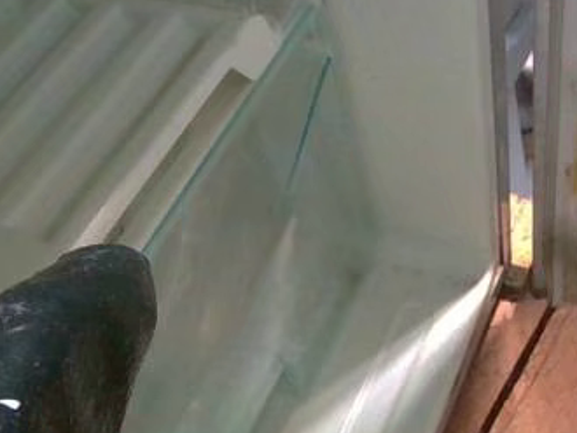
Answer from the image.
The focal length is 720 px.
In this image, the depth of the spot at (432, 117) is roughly 38.4 cm.
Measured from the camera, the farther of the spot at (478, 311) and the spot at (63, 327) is the spot at (478, 311).
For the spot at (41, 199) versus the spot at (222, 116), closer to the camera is the spot at (41, 199).
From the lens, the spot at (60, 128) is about 27.7 cm away.
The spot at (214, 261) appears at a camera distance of 33.7 cm.
